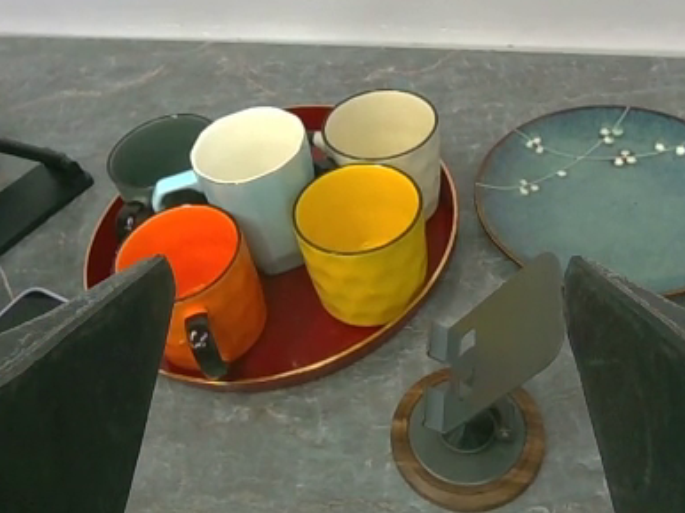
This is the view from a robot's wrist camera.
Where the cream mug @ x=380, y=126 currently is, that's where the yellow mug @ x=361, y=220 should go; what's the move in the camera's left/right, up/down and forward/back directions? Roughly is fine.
Right: 1 cm, up: 7 cm, forward: 4 cm.

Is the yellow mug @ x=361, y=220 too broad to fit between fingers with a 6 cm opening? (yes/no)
Yes.

